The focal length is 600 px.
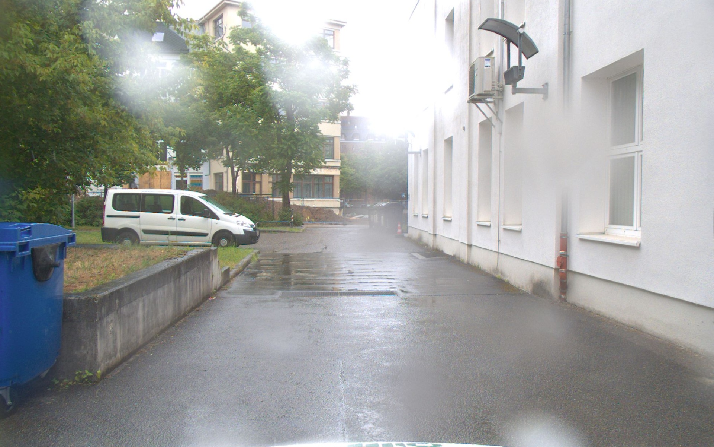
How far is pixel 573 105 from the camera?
926cm

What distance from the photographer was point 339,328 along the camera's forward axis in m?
7.58

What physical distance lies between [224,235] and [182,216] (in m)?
1.42

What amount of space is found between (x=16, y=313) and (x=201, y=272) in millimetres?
5212

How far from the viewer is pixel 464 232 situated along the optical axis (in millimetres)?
15411

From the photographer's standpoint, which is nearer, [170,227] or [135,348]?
[135,348]

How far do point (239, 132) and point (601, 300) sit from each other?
92.3ft

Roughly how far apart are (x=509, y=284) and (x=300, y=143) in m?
23.8

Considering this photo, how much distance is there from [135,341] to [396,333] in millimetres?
2977

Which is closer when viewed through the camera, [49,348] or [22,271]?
[22,271]

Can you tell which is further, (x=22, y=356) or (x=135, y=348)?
(x=135, y=348)

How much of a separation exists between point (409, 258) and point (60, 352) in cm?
1213

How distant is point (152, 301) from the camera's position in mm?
6663

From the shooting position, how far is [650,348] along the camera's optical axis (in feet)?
21.2

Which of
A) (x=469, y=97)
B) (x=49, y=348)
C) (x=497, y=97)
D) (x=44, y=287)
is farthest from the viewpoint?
(x=469, y=97)

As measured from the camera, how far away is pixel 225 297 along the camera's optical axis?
10.2 metres

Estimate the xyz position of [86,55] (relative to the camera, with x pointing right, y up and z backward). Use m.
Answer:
(-3.51, 1.98, -7.61)

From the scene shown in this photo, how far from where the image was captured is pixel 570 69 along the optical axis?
9362 millimetres

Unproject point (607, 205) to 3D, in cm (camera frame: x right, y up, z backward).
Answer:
(370, 21, -911)

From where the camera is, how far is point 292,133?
3411 cm

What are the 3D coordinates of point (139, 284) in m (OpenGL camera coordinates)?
(-2.28, -0.63, -6.13)

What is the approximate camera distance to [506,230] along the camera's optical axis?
1225cm

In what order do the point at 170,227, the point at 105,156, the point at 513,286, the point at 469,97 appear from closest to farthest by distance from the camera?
the point at 105,156, the point at 513,286, the point at 469,97, the point at 170,227
